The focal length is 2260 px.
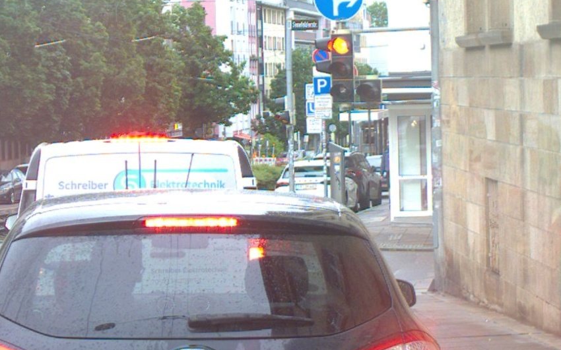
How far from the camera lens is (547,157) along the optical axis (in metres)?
20.4

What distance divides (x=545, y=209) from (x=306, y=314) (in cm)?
1368

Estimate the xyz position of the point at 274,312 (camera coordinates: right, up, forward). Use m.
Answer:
(-0.02, -0.42, 6.98)

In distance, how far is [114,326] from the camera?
6921mm

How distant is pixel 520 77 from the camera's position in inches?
855

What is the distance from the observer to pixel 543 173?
2067 centimetres

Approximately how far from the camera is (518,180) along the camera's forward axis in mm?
22045

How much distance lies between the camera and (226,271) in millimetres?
7055

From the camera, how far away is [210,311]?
275 inches

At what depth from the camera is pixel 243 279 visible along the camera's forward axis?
703 cm

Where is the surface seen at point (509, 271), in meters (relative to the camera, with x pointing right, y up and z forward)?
(2.32, -0.97, 23.03)

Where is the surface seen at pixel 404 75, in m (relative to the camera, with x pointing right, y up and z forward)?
(2.37, 1.89, 43.40)

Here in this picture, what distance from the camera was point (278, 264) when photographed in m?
7.04
